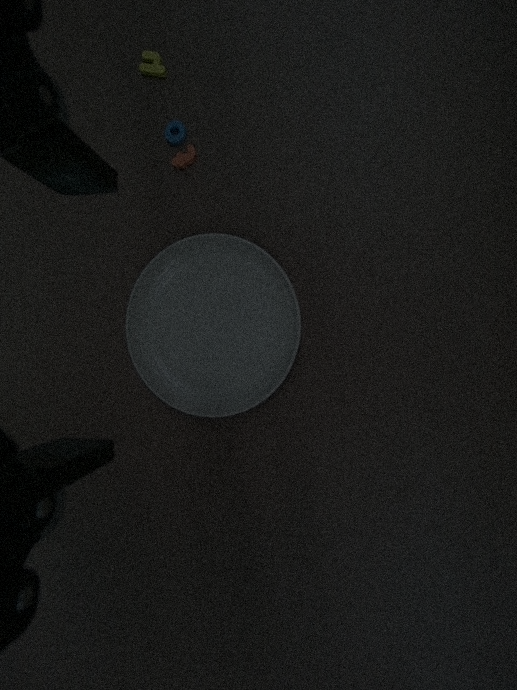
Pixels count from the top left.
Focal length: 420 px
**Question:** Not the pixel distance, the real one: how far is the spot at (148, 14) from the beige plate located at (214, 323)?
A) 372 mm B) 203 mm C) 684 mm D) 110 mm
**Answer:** A) 372 mm

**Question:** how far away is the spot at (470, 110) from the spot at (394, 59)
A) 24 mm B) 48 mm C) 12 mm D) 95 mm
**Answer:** D) 95 mm

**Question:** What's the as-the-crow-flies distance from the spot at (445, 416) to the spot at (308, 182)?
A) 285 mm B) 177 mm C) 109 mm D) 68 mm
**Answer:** A) 285 mm

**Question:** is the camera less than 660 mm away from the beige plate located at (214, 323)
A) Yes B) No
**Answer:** A) Yes

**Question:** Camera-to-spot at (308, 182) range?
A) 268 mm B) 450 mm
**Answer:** B) 450 mm

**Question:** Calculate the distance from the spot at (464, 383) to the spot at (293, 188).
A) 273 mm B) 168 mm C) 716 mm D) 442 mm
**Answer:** A) 273 mm

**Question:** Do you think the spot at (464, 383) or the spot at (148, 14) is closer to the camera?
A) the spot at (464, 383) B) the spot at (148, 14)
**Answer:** A) the spot at (464, 383)

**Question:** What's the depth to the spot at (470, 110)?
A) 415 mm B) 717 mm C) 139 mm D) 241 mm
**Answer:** A) 415 mm

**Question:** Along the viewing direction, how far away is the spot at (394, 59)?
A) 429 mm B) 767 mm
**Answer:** A) 429 mm

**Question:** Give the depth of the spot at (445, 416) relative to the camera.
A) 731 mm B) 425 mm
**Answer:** B) 425 mm

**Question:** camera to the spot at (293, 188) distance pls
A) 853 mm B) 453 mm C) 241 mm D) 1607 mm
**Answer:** B) 453 mm

